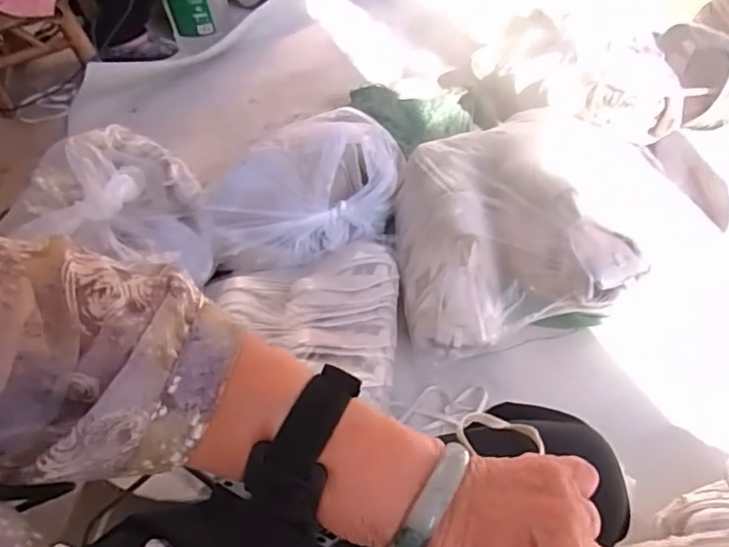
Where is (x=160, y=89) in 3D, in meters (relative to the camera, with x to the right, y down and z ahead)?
(-0.516, -0.466, 1.497)

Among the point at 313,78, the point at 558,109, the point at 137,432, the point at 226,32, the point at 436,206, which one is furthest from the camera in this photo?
the point at 226,32

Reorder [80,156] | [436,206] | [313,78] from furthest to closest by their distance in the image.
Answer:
[313,78]
[436,206]
[80,156]

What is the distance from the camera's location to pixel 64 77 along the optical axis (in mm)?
1551

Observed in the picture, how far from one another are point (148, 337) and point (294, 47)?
1.49 metres

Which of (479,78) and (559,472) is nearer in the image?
(559,472)

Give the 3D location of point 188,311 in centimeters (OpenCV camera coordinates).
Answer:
(-8.1, 1.8, 27.1)

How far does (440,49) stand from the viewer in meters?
1.48

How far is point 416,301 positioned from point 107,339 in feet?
2.21

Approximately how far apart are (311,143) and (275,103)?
680 mm

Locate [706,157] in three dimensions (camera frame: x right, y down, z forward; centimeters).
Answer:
(56.1, -19.1, 97.1)

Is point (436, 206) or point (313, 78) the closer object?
point (436, 206)

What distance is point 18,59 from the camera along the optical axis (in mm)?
1486

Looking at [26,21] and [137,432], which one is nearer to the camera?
[137,432]

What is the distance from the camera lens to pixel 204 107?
1.50m

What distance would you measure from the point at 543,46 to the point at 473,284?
0.56 metres

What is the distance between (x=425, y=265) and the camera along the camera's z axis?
2.993ft

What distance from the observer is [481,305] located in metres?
0.88

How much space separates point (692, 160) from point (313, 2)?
116.6cm

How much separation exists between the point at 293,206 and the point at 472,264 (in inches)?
11.46

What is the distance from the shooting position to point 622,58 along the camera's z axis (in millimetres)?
964

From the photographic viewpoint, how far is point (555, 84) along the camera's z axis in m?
1.00

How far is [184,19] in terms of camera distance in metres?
1.58
